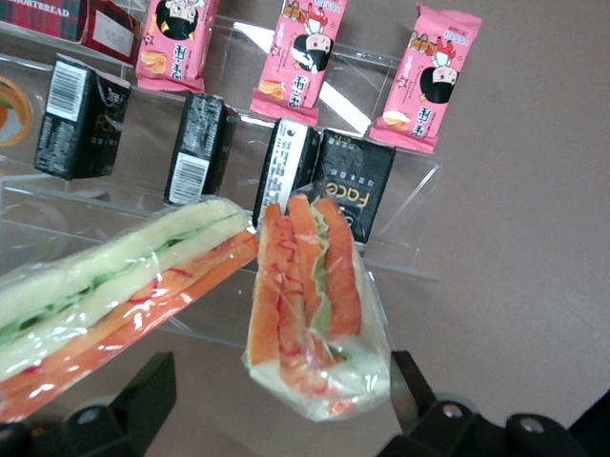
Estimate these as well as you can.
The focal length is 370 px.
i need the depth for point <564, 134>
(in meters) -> The camera is 0.371 m from point <564, 134>.
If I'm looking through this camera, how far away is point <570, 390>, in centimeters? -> About 41.7 cm from the camera.
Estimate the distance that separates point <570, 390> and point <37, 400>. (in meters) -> Estimated: 0.504 m.
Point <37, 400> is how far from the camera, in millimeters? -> Looks like 154 mm.
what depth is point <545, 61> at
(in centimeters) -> Close to 35.9 cm.
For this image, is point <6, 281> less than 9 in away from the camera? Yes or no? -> Yes.
